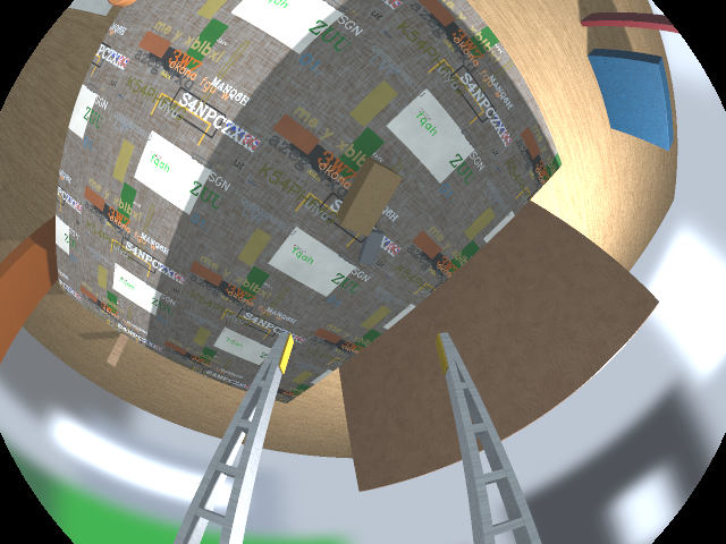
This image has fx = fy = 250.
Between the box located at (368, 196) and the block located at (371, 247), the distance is 103 mm.
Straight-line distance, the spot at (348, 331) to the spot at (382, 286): 134 mm.
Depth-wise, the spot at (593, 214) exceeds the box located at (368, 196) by 1285 mm.
